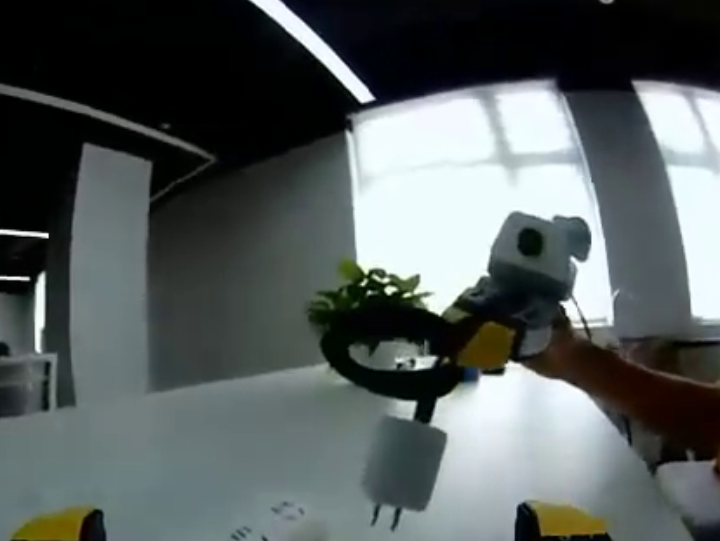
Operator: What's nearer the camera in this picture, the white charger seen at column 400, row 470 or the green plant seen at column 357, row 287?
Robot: The white charger.
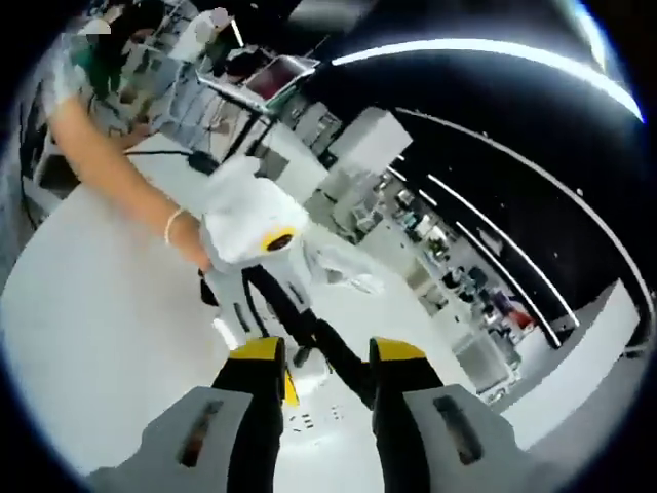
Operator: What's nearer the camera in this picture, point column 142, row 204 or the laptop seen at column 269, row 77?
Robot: Point column 142, row 204.
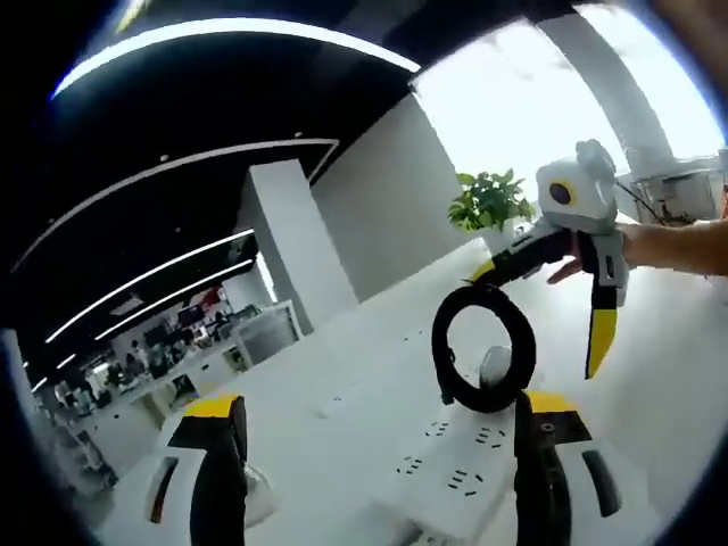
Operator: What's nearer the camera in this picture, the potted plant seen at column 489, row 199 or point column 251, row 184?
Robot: The potted plant seen at column 489, row 199.
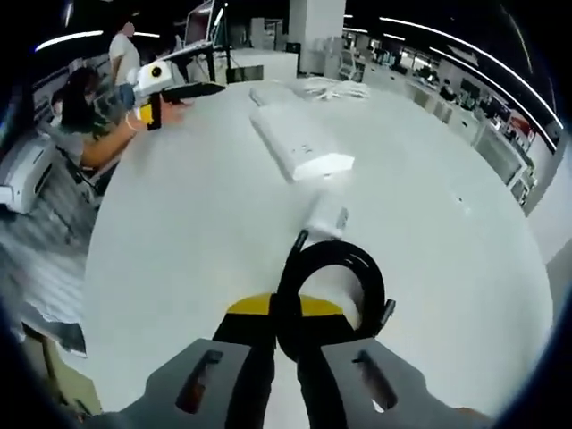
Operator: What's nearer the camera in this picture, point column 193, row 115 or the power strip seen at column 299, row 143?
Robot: The power strip seen at column 299, row 143.
